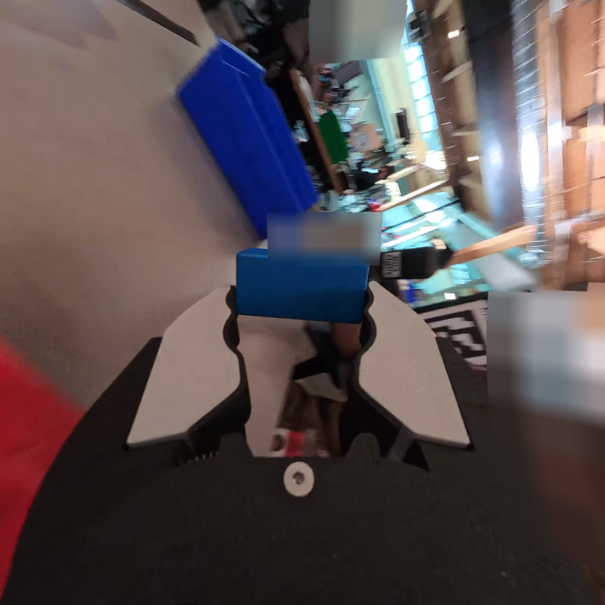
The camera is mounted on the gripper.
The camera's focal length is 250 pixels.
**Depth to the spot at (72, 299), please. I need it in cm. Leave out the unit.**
19.3

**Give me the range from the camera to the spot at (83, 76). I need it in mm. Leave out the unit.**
260

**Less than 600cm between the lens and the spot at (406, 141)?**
Yes.

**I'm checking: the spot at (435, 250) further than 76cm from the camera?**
No.

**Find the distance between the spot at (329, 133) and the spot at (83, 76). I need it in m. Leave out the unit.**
1.616

